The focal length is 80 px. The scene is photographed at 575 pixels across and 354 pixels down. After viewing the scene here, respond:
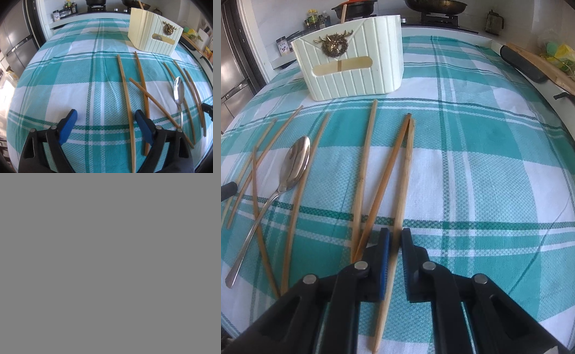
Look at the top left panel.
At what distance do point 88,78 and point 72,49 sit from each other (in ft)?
0.425

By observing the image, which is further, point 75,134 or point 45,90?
point 45,90

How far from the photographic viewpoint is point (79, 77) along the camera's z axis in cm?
15.2

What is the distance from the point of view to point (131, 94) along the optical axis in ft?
0.438

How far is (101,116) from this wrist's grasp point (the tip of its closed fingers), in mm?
20

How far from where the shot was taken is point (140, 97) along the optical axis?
0.424 ft

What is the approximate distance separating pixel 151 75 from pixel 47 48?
14.26 inches

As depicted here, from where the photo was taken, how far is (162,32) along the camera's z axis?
142 millimetres

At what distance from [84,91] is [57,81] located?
6.9 cm

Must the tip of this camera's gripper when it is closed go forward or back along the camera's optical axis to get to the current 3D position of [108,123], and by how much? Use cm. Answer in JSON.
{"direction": "back", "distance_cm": 2.3}

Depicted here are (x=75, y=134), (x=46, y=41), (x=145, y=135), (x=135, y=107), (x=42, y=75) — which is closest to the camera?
(x=145, y=135)

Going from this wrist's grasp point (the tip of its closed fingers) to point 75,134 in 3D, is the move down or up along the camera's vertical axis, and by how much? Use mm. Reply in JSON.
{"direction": "down", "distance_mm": 31}

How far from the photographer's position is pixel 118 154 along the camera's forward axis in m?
0.082

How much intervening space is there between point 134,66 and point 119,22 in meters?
0.443

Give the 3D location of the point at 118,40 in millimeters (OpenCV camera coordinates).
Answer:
(44, -161, 239)

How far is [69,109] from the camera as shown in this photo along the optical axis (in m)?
0.118

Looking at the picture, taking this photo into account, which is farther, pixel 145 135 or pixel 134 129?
pixel 134 129

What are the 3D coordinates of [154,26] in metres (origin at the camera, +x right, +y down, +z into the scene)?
(0.123, -0.154, 0.135)

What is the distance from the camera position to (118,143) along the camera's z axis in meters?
0.092

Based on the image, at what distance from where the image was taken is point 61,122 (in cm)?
7.6

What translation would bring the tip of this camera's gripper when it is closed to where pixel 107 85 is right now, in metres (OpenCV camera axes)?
(0.004, -0.039, 0.011)

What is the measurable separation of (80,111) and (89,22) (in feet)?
1.726

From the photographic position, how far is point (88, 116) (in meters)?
0.113

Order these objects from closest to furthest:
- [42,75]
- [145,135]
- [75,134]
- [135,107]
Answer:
1. [145,135]
2. [75,134]
3. [135,107]
4. [42,75]

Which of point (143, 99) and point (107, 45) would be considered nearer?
point (143, 99)

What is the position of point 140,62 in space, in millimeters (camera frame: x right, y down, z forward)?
(79, -58, 173)

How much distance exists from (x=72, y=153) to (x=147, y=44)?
28.8 centimetres
